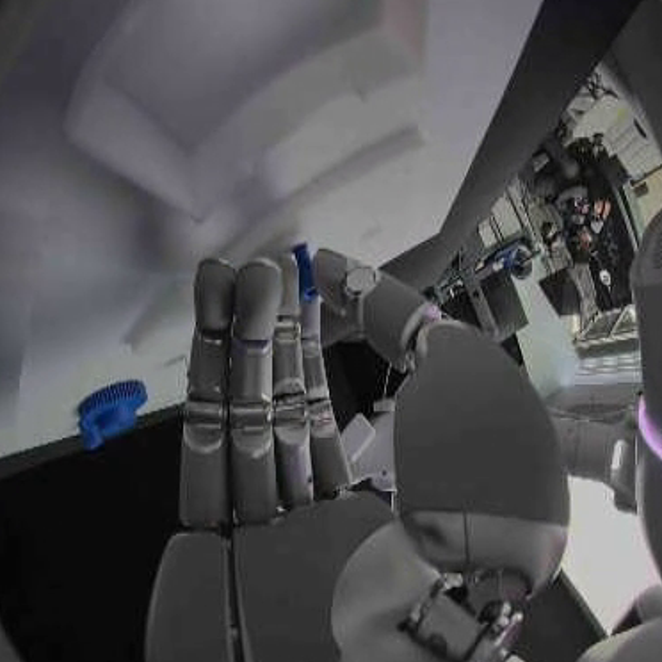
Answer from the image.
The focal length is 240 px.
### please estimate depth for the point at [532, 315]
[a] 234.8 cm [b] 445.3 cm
a

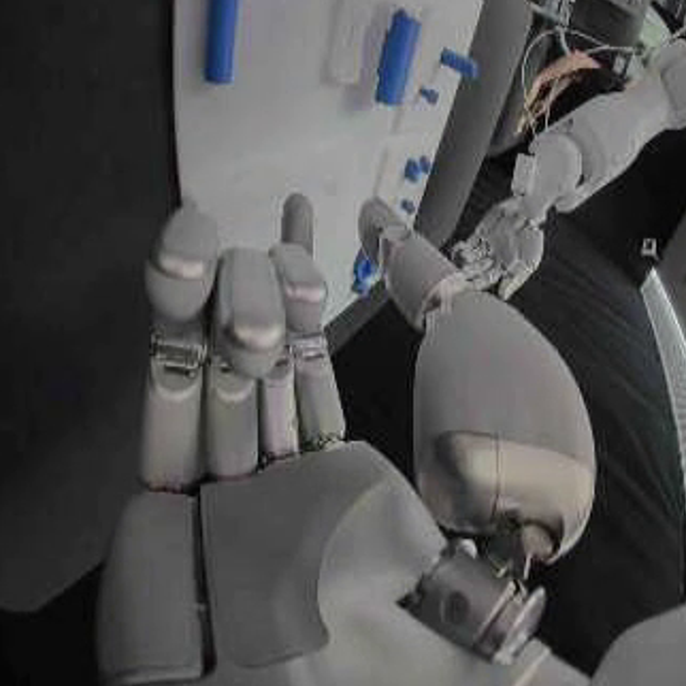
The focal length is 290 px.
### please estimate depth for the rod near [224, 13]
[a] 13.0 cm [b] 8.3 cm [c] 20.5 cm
b

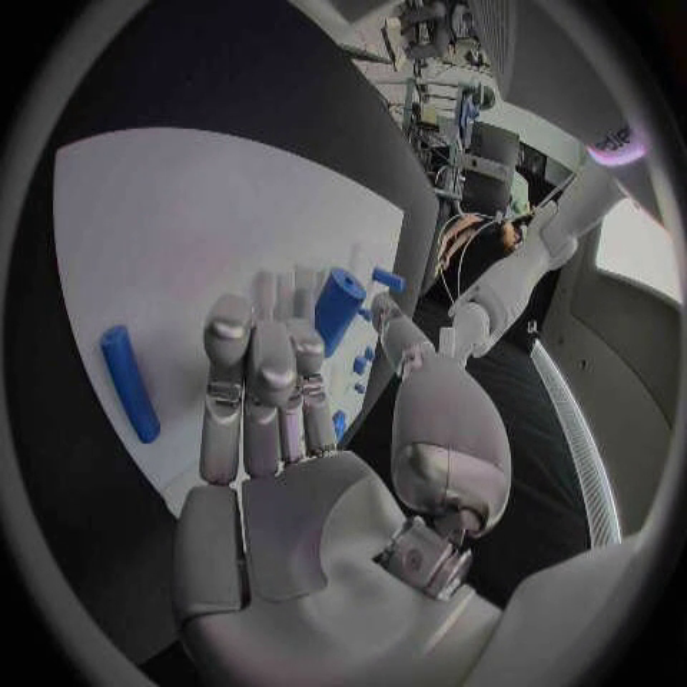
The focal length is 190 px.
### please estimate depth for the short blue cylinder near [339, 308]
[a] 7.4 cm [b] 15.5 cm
b

